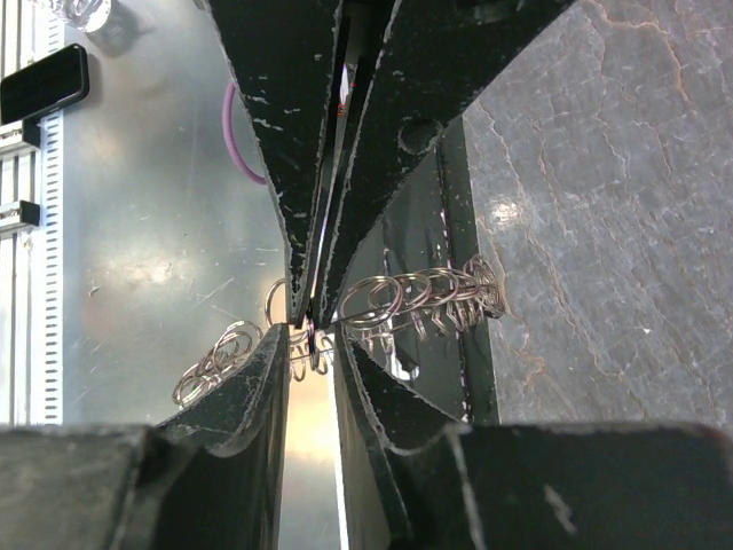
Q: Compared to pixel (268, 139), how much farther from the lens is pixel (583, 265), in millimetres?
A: 355 mm
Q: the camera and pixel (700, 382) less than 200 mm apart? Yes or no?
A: no
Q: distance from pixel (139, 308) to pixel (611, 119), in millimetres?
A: 516 mm
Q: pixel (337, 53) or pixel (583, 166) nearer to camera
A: pixel (337, 53)
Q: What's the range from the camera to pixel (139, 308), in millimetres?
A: 545 mm
